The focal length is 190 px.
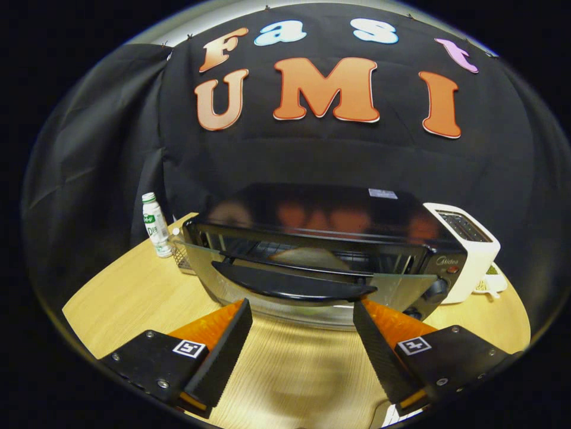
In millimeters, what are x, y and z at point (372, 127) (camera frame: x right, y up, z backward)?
(256, 305, -493)

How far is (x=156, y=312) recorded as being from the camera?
262 mm

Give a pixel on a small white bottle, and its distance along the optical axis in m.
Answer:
(156,225), 0.397 m

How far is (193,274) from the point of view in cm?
37.0

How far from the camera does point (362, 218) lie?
0.199 metres

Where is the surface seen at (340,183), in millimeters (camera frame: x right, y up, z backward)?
(174, 114, -600)

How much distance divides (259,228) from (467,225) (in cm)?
36.7

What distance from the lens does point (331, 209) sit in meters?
0.228

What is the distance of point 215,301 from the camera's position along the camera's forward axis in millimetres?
296

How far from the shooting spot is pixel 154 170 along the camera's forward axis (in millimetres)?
799

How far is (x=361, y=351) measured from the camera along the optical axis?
0.187m

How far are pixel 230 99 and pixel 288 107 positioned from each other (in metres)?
0.248

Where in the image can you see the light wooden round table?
[122,304]

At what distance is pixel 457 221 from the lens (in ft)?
0.865

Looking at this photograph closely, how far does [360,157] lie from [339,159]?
0.218 ft

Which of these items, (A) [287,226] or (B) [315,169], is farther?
(B) [315,169]

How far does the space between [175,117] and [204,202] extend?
1.677ft

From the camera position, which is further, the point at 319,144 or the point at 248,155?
the point at 248,155

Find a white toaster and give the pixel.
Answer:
(470, 250)
